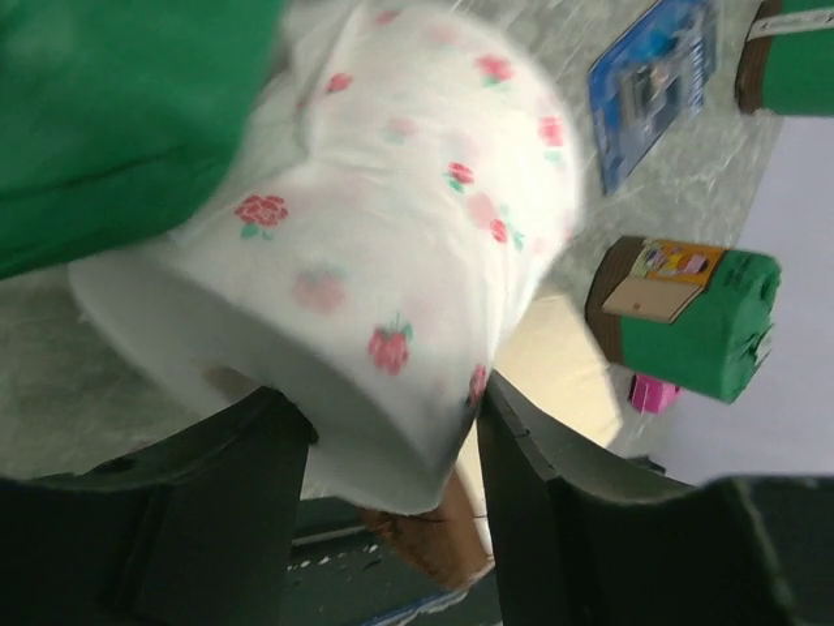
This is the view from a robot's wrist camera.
The answer for where the green roll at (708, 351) is vertically in the image relative to the blue packet is down.
The blue packet is out of line with the gripper, and to fix that it must be moved in the image to the left.
To come in line with the gripper, the green roll has to travel across the image to the left.
